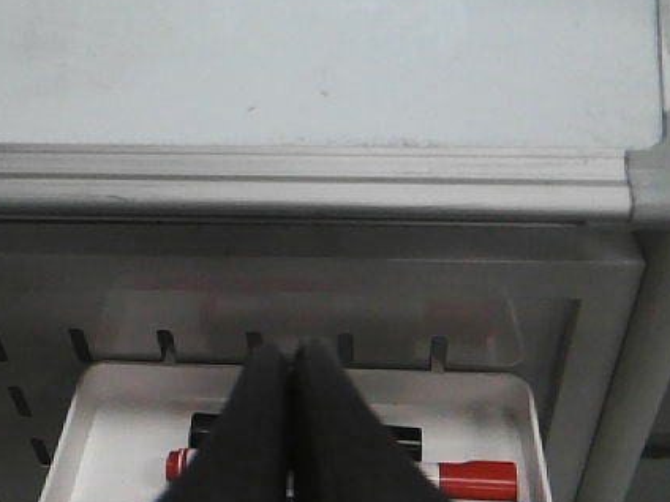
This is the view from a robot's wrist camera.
<question>How far is the white tray at column 105, row 401 from the end of the gripper fingers? Use millimetres.</question>
<answer>Roughly 265 mm.</answer>
